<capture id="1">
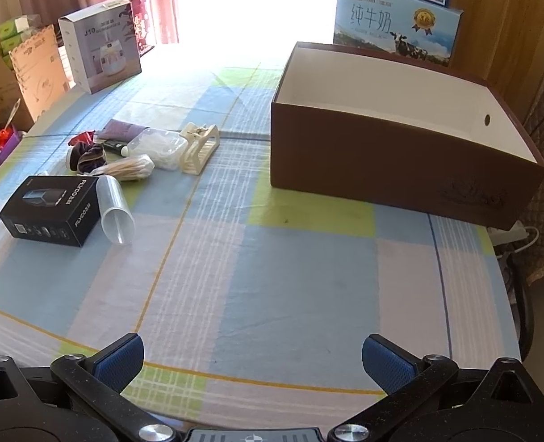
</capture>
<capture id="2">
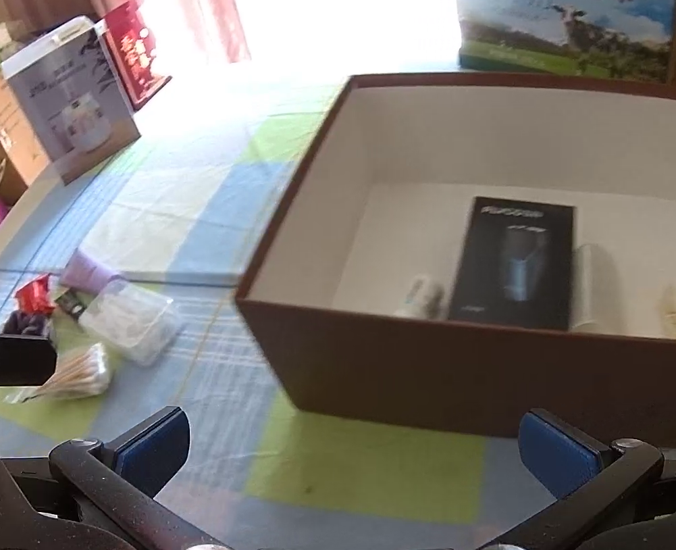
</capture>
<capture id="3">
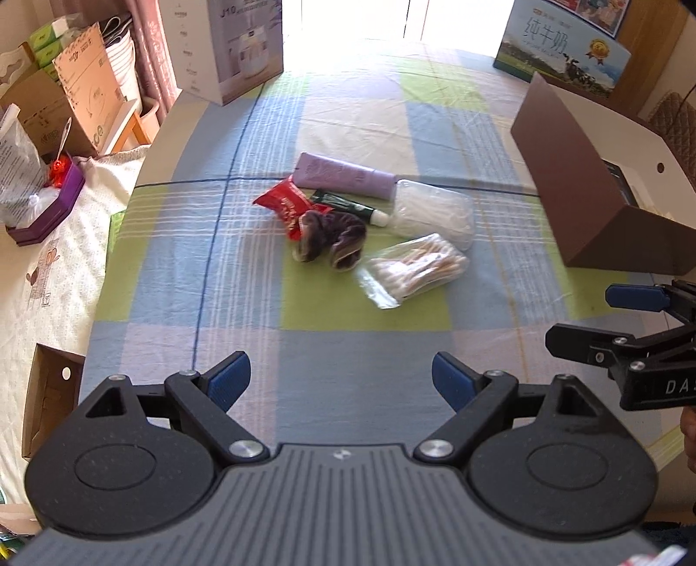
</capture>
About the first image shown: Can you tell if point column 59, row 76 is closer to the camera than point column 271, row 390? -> nope
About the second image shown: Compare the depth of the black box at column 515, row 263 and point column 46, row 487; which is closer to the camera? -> Point column 46, row 487 is nearer the lens.
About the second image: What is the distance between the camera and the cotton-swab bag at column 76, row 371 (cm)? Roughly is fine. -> About 36 cm from the camera.
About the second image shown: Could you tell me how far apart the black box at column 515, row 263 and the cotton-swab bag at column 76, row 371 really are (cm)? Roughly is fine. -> Close to 34 cm.
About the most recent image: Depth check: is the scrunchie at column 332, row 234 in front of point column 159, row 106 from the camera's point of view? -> yep
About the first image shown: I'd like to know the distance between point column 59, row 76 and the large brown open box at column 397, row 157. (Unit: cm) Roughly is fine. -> roughly 160 cm
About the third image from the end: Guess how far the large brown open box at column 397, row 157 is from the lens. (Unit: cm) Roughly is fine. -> Approximately 35 cm.
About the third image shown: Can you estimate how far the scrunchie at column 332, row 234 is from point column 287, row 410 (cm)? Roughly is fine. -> Looks like 15 cm.
